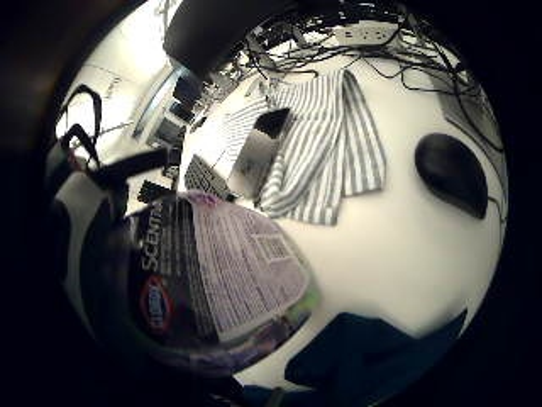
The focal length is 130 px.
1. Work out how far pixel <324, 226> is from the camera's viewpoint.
14.7 cm
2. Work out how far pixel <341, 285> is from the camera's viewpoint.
11.3 cm
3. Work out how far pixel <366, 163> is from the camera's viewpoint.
12.8 cm
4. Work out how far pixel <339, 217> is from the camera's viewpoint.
13.8 cm
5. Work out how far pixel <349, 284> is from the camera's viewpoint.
10.8 cm
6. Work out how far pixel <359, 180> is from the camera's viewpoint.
13.1 cm
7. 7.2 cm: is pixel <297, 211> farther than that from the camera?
Yep
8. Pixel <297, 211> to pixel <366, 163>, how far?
10.8 cm
